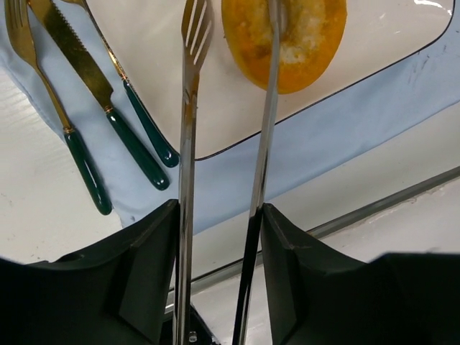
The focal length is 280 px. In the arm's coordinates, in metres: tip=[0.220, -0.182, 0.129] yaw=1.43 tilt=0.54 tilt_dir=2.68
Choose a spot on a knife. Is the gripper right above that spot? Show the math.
Knife: pixel (48, 14)
Spot straight below the gripper: (203, 156)
Error right in the picture ≈ -0.103 m
Error up in the picture ≈ 0.104 m
Picture right, in the arm's axes = (cos(yaw), sin(yaw)) = (cos(1.43), sin(1.43)) = (0.140, 0.990)
Picture up, in the arm's axes = (-sin(yaw), cos(yaw)) = (-0.990, 0.140)
Move = error right × picture right + error up × picture up = -0.103 × (0.140, 0.990) + 0.104 × (-0.990, 0.140) = (-0.117, -0.087) m
Goal = tip + move = (0.220, -0.182) + (-0.117, -0.087) = (0.103, -0.269) m
Length of the move = √((-0.117)² + (-0.087)²) = 0.146 m
Lined up (within 0.02 m)? 0.146 ≥ 0.02, so no
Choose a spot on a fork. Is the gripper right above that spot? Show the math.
Fork: pixel (18, 26)
Spot straight below the gripper: (203, 156)
Error right in the picture ≈ -0.124 m
Error up in the picture ≈ 0.096 m
Picture right, in the arm's axes = (cos(yaw), sin(yaw)) = (cos(1.43), sin(1.43)) = (0.140, 0.990)
Picture up, in the arm's axes = (-sin(yaw), cos(yaw)) = (-0.990, 0.140)
Move = error right × picture right + error up × picture up = -0.124 × (0.140, 0.990) + 0.096 × (-0.990, 0.140) = (-0.112, -0.109) m
Goal = tip + move = (0.220, -0.182) + (-0.112, -0.109) = (0.108, -0.291) m
Length of the move = √((-0.112)² + (-0.109)²) = 0.156 m
Lined up (within 0.02 m)? 0.156 ≥ 0.02, so no
